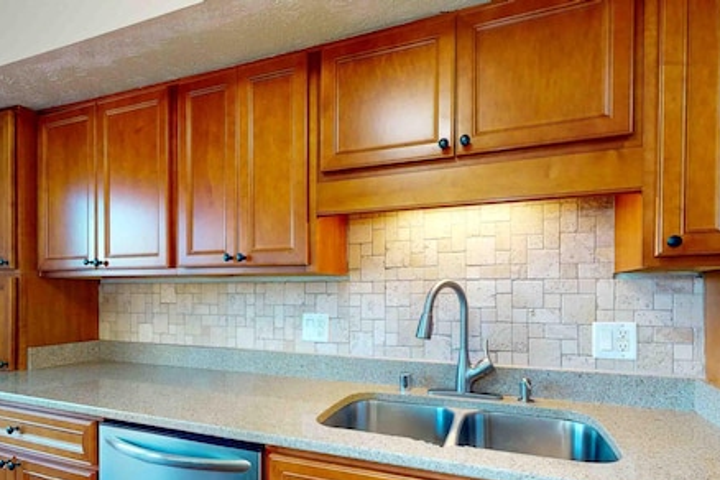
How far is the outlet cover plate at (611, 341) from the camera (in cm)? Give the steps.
Edge pixels: (591, 341), (637, 341)
Real size ≈ 14.5 cm
Apparent size = 637 - 591 = 46 px
Focal length ≈ 470 px
Depth = focal length · real size / apparent size = 470 · 14.5 / 46 = 148.2 cm
